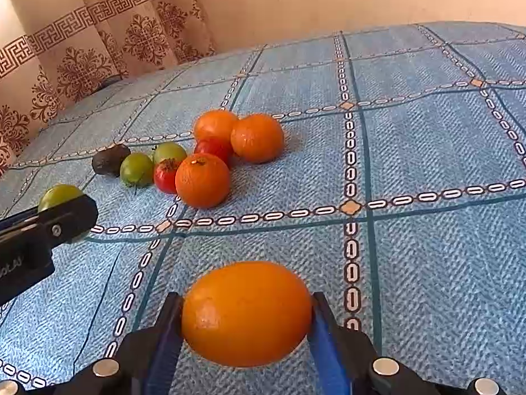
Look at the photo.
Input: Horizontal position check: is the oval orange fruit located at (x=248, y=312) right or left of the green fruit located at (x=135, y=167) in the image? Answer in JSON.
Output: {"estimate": "right"}
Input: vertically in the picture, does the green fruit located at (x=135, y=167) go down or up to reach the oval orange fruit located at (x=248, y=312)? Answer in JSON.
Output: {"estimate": "down"}
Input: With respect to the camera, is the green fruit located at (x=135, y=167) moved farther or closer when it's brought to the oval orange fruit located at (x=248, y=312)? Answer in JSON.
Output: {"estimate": "closer"}
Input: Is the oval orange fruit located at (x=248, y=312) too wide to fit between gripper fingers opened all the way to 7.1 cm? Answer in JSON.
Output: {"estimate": false}
